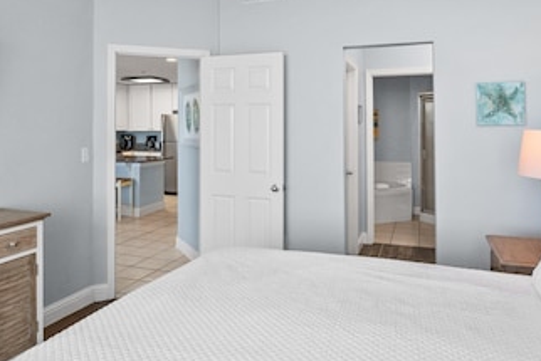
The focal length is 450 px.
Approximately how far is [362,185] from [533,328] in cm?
369

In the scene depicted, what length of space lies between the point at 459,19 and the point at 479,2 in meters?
0.17

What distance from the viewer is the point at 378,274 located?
2101 millimetres

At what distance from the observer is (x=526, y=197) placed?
3406 mm

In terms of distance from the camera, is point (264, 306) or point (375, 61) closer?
point (264, 306)

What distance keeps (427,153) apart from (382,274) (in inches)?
206

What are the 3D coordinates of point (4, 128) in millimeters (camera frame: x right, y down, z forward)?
(-1749, -344, 2818)

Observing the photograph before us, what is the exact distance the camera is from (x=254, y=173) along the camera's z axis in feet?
12.5

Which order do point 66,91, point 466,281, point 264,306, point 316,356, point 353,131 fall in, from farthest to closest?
point 353,131 → point 66,91 → point 466,281 → point 264,306 → point 316,356

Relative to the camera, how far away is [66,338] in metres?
1.42

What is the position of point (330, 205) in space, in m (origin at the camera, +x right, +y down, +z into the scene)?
(0.47, 0.19, 3.77)

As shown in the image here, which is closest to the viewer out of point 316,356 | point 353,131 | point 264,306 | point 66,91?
point 316,356

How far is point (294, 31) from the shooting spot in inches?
148

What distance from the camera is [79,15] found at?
334 centimetres

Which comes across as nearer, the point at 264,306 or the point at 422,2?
the point at 264,306

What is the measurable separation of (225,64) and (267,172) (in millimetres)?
981

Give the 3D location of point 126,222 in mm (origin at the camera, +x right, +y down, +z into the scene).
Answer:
(-2188, 617, 6752)

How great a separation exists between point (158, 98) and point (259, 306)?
7888 millimetres

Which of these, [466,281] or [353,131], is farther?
[353,131]

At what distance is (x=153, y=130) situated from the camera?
8.98 m

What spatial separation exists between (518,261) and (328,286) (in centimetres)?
123

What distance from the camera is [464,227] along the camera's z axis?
11.5 ft

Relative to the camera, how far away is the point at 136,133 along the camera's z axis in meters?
9.04
